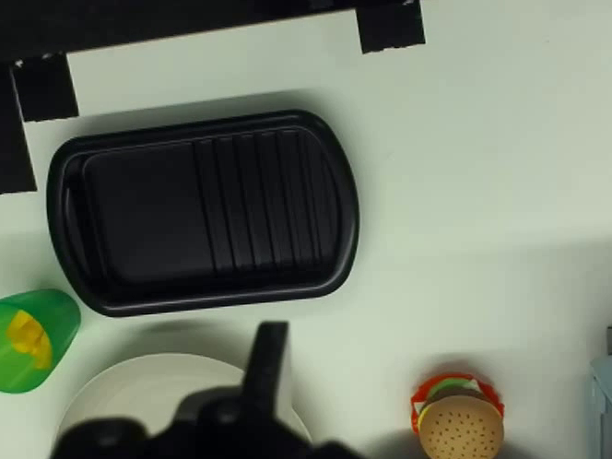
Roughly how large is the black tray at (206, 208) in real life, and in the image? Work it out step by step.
Actual span ≈ 25.4 cm
Edge pixels: (50, 229), (356, 198)
Span in pixels = √((356 - 50)² + (229 - 198)²) = 308 px
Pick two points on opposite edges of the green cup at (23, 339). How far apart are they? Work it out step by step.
Actual span ≈ 7.7 cm
Edge pixels: (9, 297), (38, 384)
Span in pixels = √((38 - 9)² + (384 - 297)²) = 92 px
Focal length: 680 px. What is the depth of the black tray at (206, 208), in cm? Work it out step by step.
Depth = focal length × actual span / span in pixels = 680 × 25.4 / 308 = 56.1 cm
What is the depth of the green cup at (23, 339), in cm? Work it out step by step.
Depth = focal length × actual span / span in pixels = 680 × 7.7 / 92 = 56.9 cm
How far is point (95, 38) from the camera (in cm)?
129.2
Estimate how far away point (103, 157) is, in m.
0.57
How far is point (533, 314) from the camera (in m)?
0.57
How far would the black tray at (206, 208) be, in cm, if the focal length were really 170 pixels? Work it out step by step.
Depth = focal length × actual span / span in pixels = 170 × 25.4 / 308 = 14.0 cm
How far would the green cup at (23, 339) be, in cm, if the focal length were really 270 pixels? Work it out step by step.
Depth = focal length × actual span / span in pixels = 270 × 7.7 / 92 = 22.6 cm
